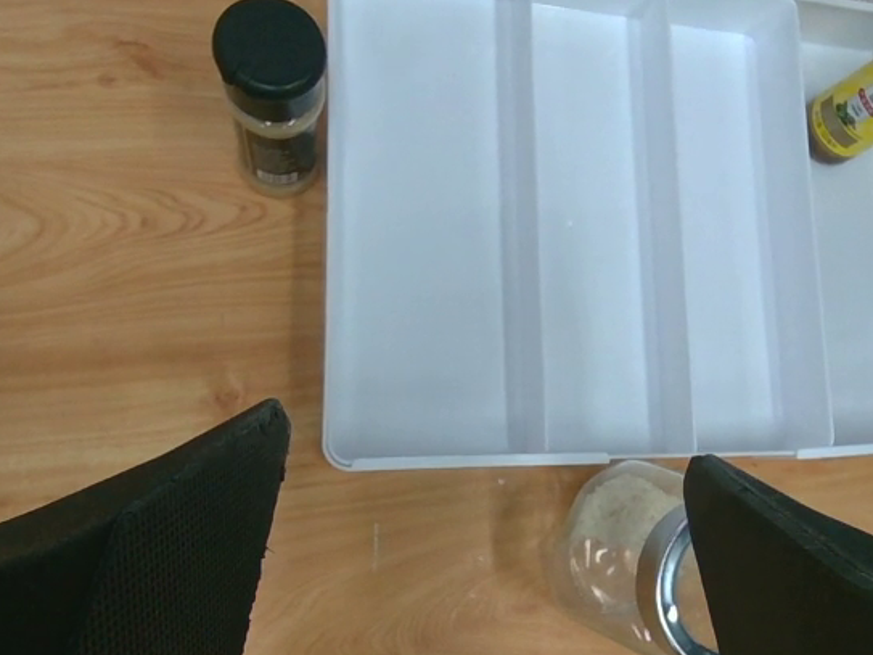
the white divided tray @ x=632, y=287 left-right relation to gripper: right
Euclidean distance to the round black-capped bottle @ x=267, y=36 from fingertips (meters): 0.193
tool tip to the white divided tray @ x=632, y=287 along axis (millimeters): 208
